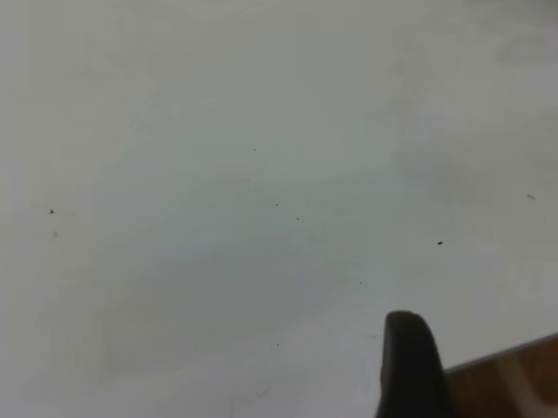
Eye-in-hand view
Q1. What's the depth of the point at (141,360) in this frame?
A1. 42.8 centimetres.

Q2. The point at (239,194) nearer to the lens than the point at (169,32)?
A2. Yes

Q3. what is distance of the point at (304,227) to the camera
A3. 47.1 centimetres, roughly.

Q4. How far off is the point at (556,13) from whoever took this picture?
A4. 56.2 centimetres, roughly.

Q5. What is the depth value of the point at (432,164)?
A5. Somewhere near 49.4 centimetres.

Q6. How far from the camera would you say the point at (514,57) is?
A6. Looks like 54.1 centimetres.

